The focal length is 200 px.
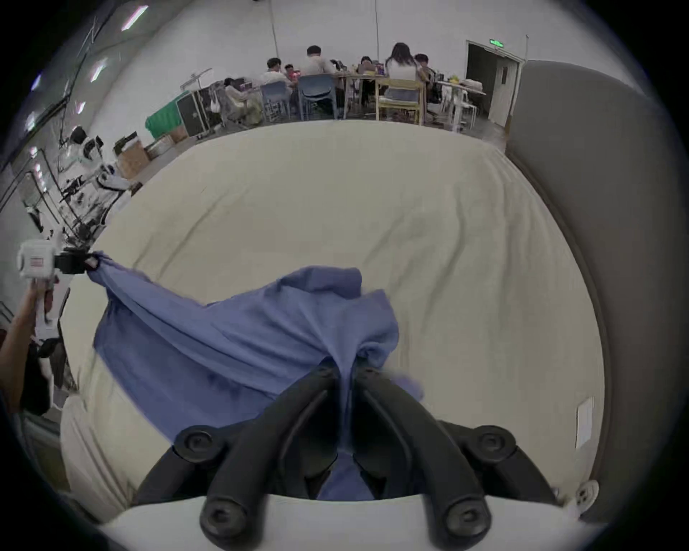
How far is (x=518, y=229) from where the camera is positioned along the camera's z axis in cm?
34.1

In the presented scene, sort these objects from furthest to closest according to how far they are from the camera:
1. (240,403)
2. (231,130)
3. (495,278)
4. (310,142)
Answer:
1. (231,130)
2. (310,142)
3. (495,278)
4. (240,403)

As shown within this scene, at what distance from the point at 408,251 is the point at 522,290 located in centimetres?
21.7

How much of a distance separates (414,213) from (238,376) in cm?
38.4

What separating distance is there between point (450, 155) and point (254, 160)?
2.197 ft

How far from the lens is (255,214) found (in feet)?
1.317

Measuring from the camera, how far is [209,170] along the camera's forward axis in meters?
0.618

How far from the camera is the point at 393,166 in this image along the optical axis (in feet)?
1.611

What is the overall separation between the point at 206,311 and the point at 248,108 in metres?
4.128

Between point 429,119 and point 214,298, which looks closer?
point 214,298

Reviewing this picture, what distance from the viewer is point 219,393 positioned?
0.514 feet

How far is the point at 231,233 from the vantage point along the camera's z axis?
37.3cm

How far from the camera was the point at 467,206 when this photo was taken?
383mm

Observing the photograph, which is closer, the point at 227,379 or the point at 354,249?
the point at 227,379

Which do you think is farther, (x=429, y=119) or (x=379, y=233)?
(x=429, y=119)

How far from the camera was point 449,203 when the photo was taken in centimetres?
38.9

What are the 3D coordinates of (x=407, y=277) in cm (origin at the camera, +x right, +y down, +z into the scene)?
(9.2, 0.2, 29.1)

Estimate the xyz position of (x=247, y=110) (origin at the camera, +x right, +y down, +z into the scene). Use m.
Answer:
(-1.728, -2.958, 2.591)

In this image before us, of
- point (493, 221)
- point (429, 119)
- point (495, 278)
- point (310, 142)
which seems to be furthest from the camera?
point (429, 119)

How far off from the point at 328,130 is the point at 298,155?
317mm

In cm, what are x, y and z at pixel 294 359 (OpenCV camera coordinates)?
(-4.4, 7.3, 16.5)

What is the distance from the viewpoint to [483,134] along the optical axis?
103.11 inches

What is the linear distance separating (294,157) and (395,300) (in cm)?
55.2
